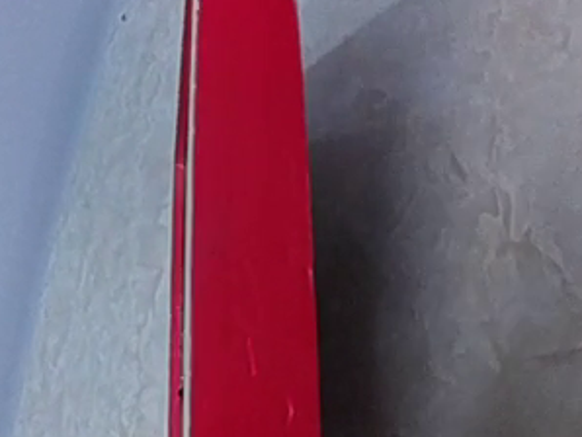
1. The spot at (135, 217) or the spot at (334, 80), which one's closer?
spot at (334, 80)
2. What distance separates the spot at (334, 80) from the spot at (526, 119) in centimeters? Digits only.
13.6
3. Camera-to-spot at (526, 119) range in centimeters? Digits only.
29.5
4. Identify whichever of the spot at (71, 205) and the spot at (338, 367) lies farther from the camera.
spot at (71, 205)
